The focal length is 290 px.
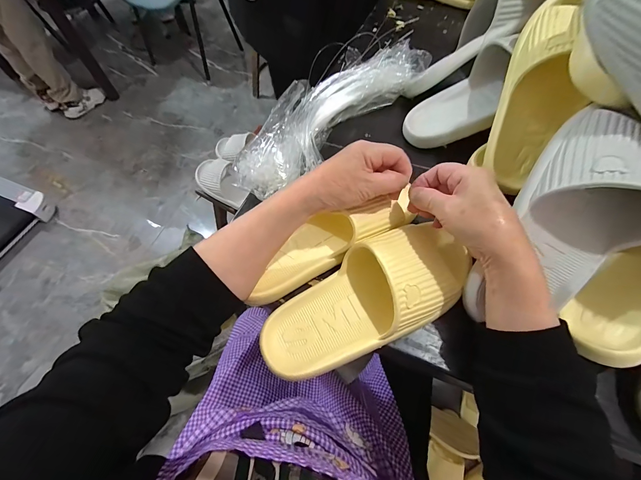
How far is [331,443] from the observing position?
0.401m

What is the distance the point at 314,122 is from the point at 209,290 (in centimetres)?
31.9

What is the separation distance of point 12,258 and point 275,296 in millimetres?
1889

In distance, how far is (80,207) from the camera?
165.3 cm

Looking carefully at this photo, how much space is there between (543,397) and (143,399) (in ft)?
1.101

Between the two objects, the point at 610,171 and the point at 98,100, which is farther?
the point at 98,100

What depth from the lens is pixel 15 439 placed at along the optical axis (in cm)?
17.0

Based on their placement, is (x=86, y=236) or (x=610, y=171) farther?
(x=86, y=236)

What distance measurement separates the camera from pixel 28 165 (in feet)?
6.816

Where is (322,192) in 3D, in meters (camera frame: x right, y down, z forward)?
(0.002, -0.047, 0.287)

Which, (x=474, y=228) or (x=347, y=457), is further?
(x=347, y=457)

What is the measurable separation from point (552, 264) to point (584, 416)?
0.437 ft

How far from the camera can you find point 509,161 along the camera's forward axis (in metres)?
0.379

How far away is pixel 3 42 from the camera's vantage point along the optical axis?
5.972ft

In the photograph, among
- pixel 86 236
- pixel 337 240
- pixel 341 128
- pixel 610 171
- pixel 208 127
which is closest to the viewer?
pixel 610 171

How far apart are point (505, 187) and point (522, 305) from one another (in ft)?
0.659

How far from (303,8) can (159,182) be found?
134.9 cm

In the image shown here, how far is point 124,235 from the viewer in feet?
4.975

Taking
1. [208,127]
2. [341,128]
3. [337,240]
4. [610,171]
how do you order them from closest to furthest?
[610,171], [337,240], [341,128], [208,127]

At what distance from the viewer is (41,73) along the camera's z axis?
75.53 inches

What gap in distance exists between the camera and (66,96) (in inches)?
79.42

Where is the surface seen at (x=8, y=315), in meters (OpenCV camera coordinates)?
(-1.410, 0.339, 1.329)

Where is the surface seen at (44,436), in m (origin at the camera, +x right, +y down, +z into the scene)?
(-0.170, 0.122, 0.182)
